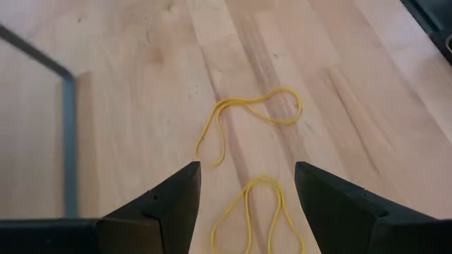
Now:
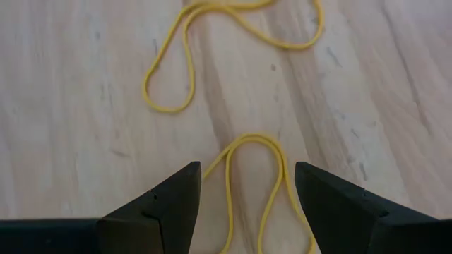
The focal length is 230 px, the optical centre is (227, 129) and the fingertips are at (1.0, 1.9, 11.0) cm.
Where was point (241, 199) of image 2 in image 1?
[256, 219]
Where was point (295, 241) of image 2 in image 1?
[292, 249]
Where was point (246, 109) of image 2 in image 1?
[256, 162]
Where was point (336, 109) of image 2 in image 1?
[315, 160]
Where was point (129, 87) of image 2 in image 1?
[187, 152]
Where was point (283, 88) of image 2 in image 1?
[279, 148]
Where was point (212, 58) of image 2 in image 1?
[234, 132]
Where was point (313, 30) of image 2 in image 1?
[295, 111]
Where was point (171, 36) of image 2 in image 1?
[210, 120]
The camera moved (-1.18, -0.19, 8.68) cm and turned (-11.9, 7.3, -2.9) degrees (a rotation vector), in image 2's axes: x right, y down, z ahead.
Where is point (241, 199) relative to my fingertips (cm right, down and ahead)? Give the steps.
Match in image 1: (256, 219)
Lens distortion: small
Without the rotation = (256, 219) rotated by (11.9, -7.3, 2.9) degrees = (223, 167)
Shift in y = 167 − 199 = -32 px
Pixels from centre = 167 − 129 = 38 px
Depth = (focal length × move down − pixels from centre × move ahead) ÷ shift = (230 × (-0.19) − 38 × 8.68) ÷ (-32) = (-43.7 − 329.84) ÷ (-32) = -373.54 ÷ (-32) = 11.7 cm
Right of the camera = (x − centre x) × depth ÷ focal length = (241 − 227) × 11.7 ÷ 230 = 0.7 cm
Down from the camera = (y − centre y) × depth ÷ focal length = (199 − 129) × 11.7 ÷ 230 = 3.6 cm
Offset = (right, down, depth) − fingertips = (0.7, 3.6, 11.7) − (1.0, 1.9, 11.0) = (-0.3, 1.7, 0.7) cm
Between the fingers? no
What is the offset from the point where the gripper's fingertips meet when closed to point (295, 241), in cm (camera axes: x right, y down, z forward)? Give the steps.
Match in image 1: (292, 249)
Lens distortion: small
Without the rotation = (292, 249) rotated by (11.9, -7.3, 2.9) degrees = (253, 193)
Shift in y = 193 − 241 = -48 px
Pixels from centre = 193 − 129 = 64 px
Depth = (focal length × move down − pixels from centre × move ahead) ÷ shift = (230 × (-0.19) − 64 × 8.68) ÷ (-48) = (-43.7 − 555.52) ÷ (-48) = -599.22 ÷ (-48) = 12.5 cm
Right of the camera = (x − centre x) × depth ÷ focal length = (295 − 227) × 12.5 ÷ 230 = 3.7 cm
Down from the camera = (y − centre y) × depth ÷ focal length = (241 − 129) × 12.5 ÷ 230 = 6.1 cm
Offset = (right, down, depth) − fingertips = (3.7, 6.1, 12.5) − (1.0, 1.9, 11.0) = (2.7, 4.2, 1.5) cm
Between the fingers? no
